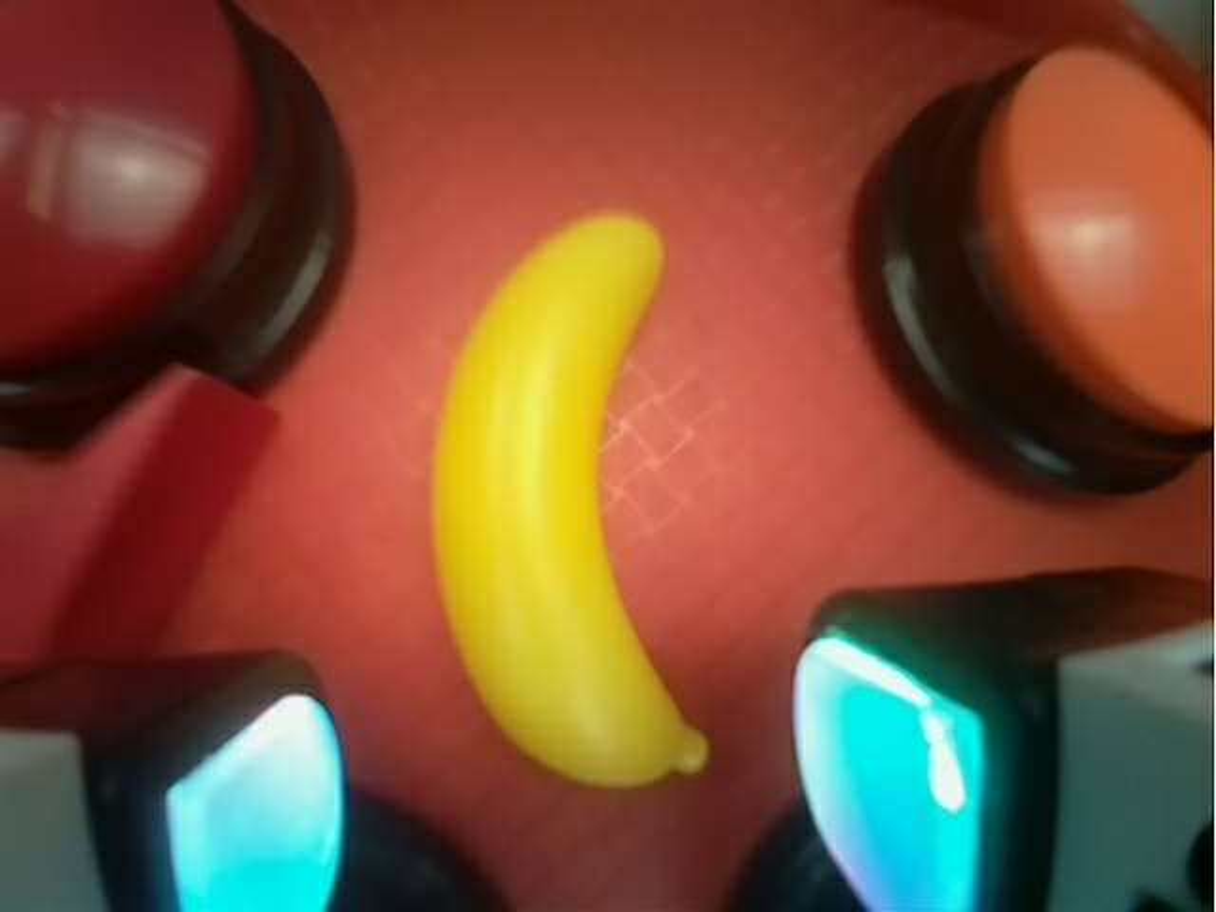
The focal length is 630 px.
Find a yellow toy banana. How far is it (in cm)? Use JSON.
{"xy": [563, 675], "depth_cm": 8.4}
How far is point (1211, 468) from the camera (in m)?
0.13
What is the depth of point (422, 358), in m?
0.11
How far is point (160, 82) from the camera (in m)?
0.08
